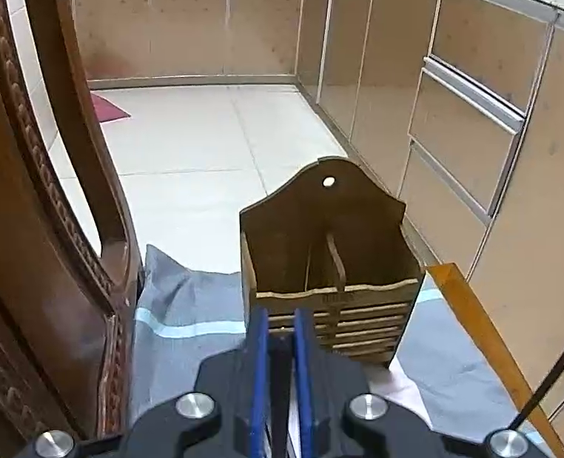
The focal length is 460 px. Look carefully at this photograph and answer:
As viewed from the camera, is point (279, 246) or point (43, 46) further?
point (279, 246)

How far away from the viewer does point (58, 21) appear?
287mm

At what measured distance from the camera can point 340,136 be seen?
70.08 inches

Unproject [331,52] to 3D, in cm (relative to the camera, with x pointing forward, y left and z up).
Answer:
(176.4, -20.7, 72.4)

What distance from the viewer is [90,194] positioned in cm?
38.6

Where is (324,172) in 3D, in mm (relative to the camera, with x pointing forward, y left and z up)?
(354, -33, 44)

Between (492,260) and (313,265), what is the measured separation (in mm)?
696

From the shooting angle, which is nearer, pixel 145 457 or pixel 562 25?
pixel 145 457

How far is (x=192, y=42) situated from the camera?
207.0cm

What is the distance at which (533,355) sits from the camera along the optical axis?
0.814 metres

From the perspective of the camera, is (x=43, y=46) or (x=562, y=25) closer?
(x=43, y=46)

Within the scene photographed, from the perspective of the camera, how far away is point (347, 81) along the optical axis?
64.81 inches

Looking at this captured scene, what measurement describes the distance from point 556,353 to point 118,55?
7.056ft

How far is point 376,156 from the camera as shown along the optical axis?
4.840 feet

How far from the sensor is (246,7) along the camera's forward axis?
2.014 m

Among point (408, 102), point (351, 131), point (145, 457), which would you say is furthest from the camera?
point (351, 131)

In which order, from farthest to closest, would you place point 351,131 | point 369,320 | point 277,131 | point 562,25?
point 277,131 > point 351,131 > point 562,25 > point 369,320

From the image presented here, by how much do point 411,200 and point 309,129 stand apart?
0.748 metres

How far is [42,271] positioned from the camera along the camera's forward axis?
236 millimetres

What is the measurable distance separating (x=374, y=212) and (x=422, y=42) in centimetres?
92.3

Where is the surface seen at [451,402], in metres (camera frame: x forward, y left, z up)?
(0.390, -0.161, -0.167)

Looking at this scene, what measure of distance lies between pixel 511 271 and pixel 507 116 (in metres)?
0.323

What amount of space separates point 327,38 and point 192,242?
1090 mm
